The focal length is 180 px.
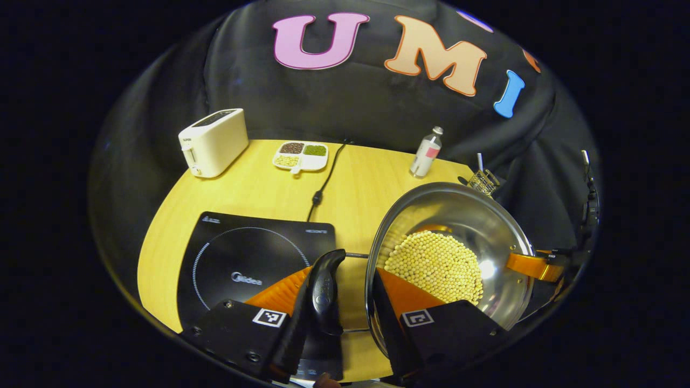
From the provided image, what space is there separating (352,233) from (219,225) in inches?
10.01

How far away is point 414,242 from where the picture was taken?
197 millimetres

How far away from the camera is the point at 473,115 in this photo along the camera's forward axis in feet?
1.39

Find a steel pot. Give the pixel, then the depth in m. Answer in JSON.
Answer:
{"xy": [463, 215], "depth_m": 0.201}

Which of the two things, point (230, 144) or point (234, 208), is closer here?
point (234, 208)

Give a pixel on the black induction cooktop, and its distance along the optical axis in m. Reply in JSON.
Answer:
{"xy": [242, 264], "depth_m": 0.204}

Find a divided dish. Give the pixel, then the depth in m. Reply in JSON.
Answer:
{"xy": [301, 155], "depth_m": 0.458}

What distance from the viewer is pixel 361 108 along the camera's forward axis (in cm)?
49.1

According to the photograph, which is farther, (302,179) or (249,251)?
(302,179)

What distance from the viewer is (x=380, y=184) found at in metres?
0.45

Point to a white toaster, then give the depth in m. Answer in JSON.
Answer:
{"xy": [213, 141], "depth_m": 0.315}

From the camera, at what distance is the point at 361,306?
226mm

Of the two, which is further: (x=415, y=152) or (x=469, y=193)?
(x=415, y=152)

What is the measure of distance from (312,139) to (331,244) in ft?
1.58

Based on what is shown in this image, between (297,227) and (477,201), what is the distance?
0.28 m

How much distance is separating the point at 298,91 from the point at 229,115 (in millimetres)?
240

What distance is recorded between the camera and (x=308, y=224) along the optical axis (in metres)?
0.28

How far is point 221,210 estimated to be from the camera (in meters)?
0.31

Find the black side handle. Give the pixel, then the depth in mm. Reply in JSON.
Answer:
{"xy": [326, 285], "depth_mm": 104}

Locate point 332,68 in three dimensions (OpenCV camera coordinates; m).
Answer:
(-0.039, -0.448, 0.383)

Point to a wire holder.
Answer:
(484, 182)

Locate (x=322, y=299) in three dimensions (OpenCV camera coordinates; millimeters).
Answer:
(-15, 76, 94)

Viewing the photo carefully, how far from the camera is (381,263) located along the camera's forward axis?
16.8 cm
